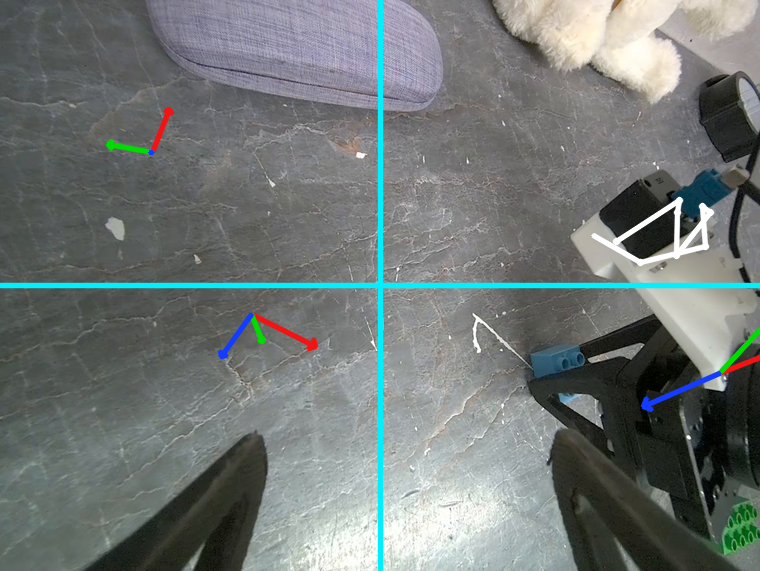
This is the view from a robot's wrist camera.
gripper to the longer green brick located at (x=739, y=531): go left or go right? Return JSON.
{"answer": "right"}
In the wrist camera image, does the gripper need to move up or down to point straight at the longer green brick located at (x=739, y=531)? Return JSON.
{"answer": "down"}
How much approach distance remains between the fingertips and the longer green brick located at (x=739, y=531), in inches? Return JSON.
{"answer_in": 3.6}
